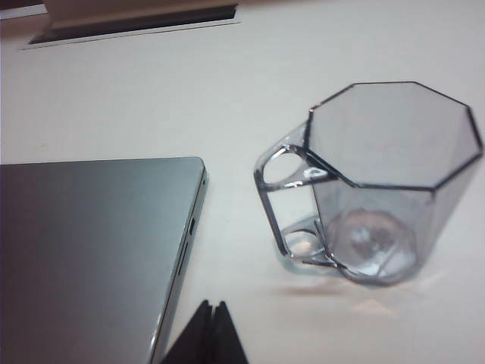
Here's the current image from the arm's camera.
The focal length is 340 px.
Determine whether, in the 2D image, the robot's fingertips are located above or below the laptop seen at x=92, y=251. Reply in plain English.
The robot's fingertips appear below the laptop seen at x=92, y=251 in the 2D image.
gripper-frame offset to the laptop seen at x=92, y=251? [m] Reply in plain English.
You'd move 0.107 m to the left, 0.094 m down and 0.125 m forward.
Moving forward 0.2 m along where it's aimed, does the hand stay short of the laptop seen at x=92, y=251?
Nope
